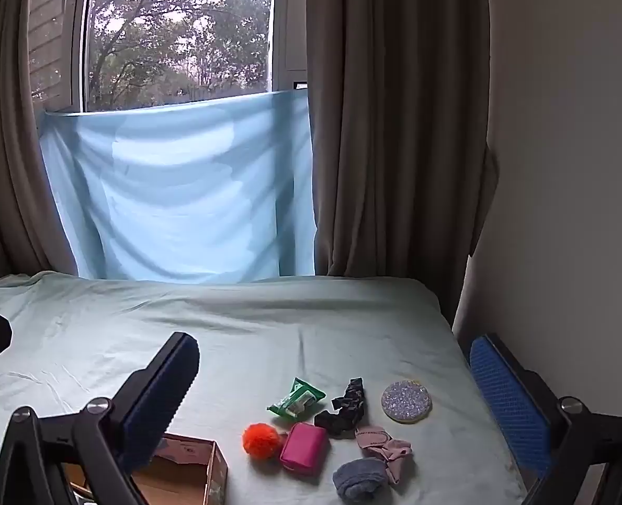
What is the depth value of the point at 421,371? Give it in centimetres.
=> The point at 421,371 sits 63.4 centimeters from the camera.
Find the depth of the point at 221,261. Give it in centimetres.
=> The camera is separated from the point at 221,261 by 116.2 centimeters.
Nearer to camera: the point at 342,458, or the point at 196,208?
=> Of the point at 342,458 and the point at 196,208, the shallower in depth is the point at 342,458.
